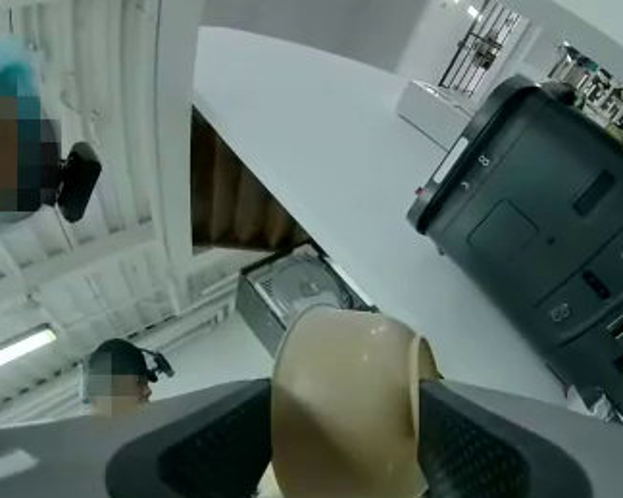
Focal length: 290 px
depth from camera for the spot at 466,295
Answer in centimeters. around 94.5 centimeters
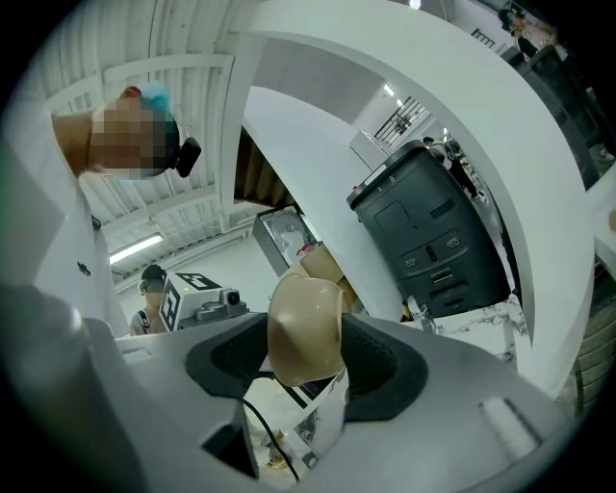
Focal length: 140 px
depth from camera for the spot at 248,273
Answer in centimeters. around 322.2 centimeters
